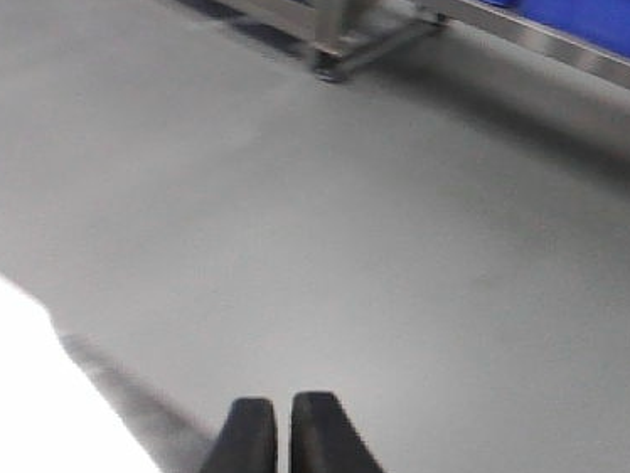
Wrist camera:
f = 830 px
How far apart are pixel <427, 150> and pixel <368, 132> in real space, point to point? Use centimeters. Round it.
Best guess: 17 centimeters.

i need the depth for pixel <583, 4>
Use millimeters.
2037 millimeters or so.

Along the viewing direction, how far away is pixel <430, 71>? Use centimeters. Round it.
272 centimeters, roughly.

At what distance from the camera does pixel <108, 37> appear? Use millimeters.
The depth is 2549 millimeters.

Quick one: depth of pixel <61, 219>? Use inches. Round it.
Pixel <61, 219> sits about 71 inches away.

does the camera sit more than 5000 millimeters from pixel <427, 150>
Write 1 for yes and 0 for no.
0

